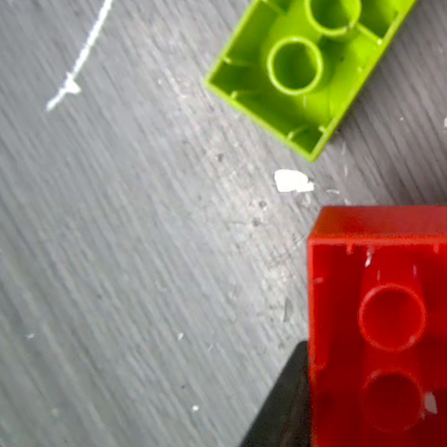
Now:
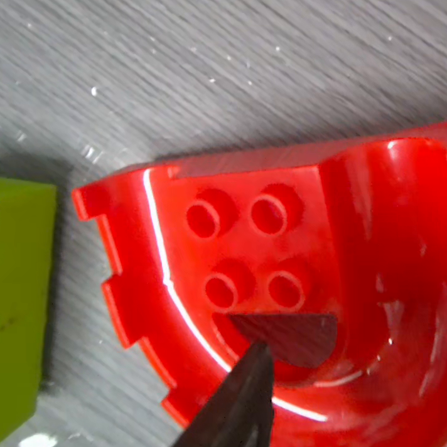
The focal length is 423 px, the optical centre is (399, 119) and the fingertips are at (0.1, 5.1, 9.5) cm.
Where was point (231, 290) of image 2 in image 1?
out of view
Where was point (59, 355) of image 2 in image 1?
[357, 111]
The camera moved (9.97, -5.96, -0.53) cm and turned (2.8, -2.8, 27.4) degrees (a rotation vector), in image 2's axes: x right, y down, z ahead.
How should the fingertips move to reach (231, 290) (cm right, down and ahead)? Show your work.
Match in image 1: out of view, so can't triangulate
Depth by eye ≈ 9.4 cm
Right of the camera ≈ -3.7 cm
Down from the camera ≈ 3.5 cm
From the fingertips = (right, down, depth) − fingertips = (-3.7, 3.5, 9.4) − (0.1, 5.1, 9.5) = (-3.8, -1.6, -0.1) cm
Would the fingertips close on that exact spot? maybe
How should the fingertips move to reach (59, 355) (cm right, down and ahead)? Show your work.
Match in image 1: (357, 111)
Lens distortion: small
Without the rotation = (357, 111) rotated by (-2.8, 2.8, -27.4) degrees = (383, 146)
Parallax in x = 383 − 59 = 324 px
Pixels from centre = 383 − 399 = -16 px
Depth = (focal length × move right − pixels from centre × move ahead) ÷ parallax = (423 × 9.97 − (-16) × (-0.53)) ÷ 324 = (4217.31 − 8.48) ÷ 324 = 4208.83 ÷ 324 = 13.0 cm
Right of the camera ≈ -10.5 cm
Down from the camera ≈ 6.8 cm
From the fingertips = (right, down, depth) − fingertips = (-10.5, 6.8, 13.0) − (0.1, 5.1, 9.5) = (-10.6, 1.7, 3.5) cm
Would the fingertips close on that exact spot? no
